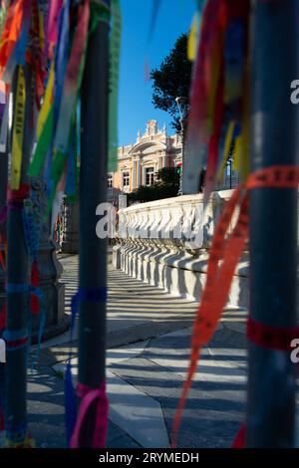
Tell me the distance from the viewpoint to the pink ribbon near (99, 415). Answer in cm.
57.4
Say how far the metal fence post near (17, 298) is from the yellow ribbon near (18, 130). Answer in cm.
23.4
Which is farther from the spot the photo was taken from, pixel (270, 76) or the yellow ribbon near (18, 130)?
yellow ribbon near (18, 130)
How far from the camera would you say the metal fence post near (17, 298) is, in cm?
68.4
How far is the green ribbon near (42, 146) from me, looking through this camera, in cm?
60.3
